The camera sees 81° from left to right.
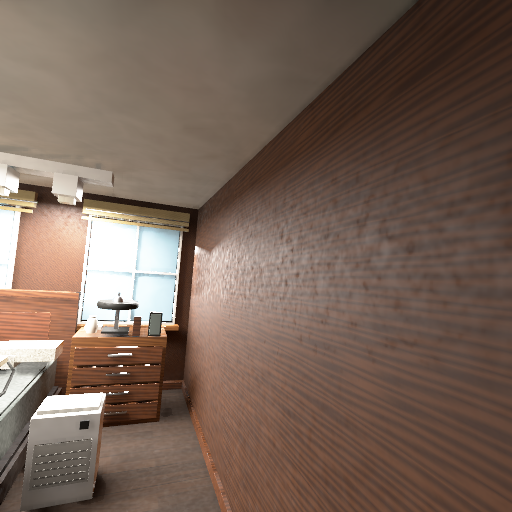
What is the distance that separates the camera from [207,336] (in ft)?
10.549

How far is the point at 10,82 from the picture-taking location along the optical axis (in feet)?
5.143

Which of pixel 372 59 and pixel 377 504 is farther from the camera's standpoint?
pixel 372 59

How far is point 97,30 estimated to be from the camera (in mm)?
1168

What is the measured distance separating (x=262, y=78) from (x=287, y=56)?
181 mm

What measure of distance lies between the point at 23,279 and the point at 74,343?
136.4cm

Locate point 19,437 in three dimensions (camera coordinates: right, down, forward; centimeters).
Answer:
(-194.8, 149.5, 244.3)

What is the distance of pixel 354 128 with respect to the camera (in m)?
1.186

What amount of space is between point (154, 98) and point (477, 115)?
4.913 feet

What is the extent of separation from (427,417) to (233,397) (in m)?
1.710

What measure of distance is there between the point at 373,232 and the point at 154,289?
3740 millimetres

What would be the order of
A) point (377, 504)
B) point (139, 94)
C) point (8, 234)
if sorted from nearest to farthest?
point (377, 504) → point (139, 94) → point (8, 234)

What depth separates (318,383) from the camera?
4.113 feet

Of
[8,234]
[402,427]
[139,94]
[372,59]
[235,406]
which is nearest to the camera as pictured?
[402,427]

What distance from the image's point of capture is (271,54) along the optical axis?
4.019 ft

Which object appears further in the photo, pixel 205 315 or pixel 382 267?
pixel 205 315

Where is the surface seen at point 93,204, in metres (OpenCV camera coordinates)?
(-2.139, -0.678, 3.905)

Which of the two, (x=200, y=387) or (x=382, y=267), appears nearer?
(x=382, y=267)

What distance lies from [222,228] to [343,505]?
7.858 feet

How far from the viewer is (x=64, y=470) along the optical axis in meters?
2.127

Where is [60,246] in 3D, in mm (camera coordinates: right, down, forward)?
(-2553, -124, 3874)

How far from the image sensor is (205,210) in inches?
157.39

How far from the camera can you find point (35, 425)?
208.2cm
